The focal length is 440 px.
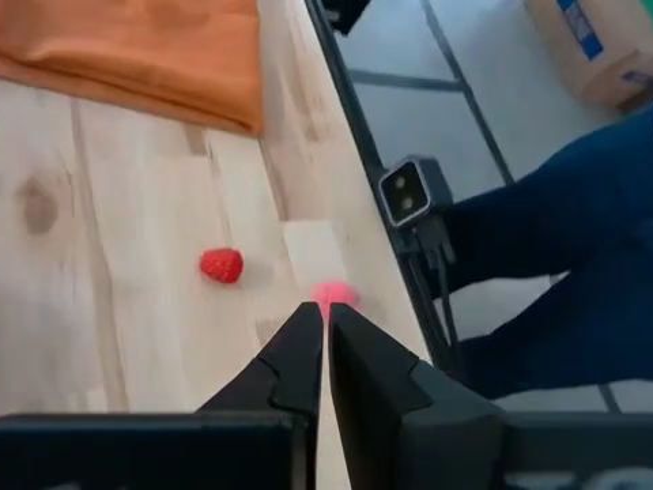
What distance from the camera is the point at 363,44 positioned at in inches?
77.12

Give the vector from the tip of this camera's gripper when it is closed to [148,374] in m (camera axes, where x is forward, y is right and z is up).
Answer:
(0.132, -0.102, -0.054)

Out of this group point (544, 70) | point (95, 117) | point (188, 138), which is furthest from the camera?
point (544, 70)

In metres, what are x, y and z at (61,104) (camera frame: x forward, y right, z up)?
(0.278, -0.176, 0.094)

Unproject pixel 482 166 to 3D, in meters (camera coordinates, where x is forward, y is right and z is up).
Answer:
(2.006, 0.682, 0.345)

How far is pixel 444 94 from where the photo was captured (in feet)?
6.885

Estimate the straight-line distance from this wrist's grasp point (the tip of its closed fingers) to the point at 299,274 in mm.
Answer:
208

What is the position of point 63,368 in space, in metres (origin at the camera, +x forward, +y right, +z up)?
(0.222, -0.140, -0.066)

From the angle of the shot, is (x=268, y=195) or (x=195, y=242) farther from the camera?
(x=268, y=195)

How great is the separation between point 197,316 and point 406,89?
1894 mm

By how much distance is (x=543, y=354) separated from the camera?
749 mm

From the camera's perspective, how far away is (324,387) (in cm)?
28.9

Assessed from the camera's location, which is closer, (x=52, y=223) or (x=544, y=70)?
(x=52, y=223)

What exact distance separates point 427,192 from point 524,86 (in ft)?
8.274

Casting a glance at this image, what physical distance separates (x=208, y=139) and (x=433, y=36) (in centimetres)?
225.9

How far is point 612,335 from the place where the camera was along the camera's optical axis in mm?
645

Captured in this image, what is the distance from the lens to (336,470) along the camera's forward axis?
274 millimetres

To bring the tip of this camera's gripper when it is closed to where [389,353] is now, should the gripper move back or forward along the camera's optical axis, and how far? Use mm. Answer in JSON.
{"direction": "back", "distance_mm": 32}

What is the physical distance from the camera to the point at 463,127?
206.1cm

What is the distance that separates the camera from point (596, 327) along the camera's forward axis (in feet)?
2.165

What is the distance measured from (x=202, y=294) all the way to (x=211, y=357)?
40mm

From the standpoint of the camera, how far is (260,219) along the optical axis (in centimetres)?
31.8

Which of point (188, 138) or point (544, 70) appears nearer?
point (188, 138)

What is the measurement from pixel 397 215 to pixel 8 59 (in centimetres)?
29.6

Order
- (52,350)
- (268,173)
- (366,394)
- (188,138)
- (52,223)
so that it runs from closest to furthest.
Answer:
1. (366,394)
2. (52,350)
3. (52,223)
4. (188,138)
5. (268,173)

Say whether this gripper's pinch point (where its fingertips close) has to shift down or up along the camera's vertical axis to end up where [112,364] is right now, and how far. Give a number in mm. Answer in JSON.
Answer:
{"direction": "down", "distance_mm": 46}

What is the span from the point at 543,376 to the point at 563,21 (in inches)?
109.46
